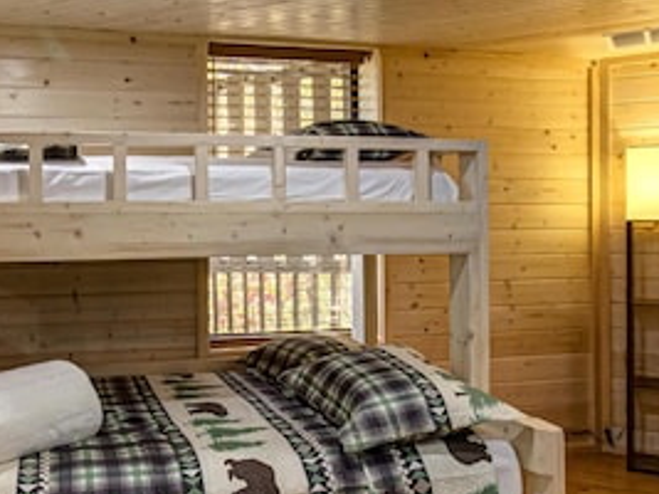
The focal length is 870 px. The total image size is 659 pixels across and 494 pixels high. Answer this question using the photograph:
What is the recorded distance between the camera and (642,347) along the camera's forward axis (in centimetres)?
486

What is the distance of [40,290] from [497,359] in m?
2.43

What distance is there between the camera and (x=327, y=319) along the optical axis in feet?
14.8

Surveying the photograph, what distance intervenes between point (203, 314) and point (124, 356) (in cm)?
43

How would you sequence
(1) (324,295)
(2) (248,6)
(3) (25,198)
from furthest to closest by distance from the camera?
1. (1) (324,295)
2. (2) (248,6)
3. (3) (25,198)

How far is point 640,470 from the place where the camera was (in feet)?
15.1

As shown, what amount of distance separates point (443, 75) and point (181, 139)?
90.0 inches

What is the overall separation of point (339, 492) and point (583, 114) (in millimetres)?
3247

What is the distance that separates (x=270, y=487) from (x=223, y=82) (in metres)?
2.52

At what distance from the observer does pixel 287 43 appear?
440cm

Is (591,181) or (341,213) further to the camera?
(591,181)

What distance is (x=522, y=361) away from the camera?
192 inches

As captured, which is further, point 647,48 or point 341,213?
point 647,48

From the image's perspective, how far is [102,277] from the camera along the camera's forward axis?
156 inches

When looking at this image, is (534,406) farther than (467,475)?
Yes

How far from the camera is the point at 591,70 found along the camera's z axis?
5058 millimetres

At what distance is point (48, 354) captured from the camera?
12.6 ft

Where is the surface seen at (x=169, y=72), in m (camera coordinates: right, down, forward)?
(-0.78, -0.83, 4.17)

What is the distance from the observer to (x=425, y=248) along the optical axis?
10.1 feet

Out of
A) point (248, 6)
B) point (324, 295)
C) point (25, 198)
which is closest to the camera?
point (25, 198)

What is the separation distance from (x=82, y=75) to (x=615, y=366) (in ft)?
10.5

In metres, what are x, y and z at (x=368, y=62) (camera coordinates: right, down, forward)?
(0.18, -0.93, 4.62)

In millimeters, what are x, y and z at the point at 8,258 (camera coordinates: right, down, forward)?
(-963, 31, 2516)
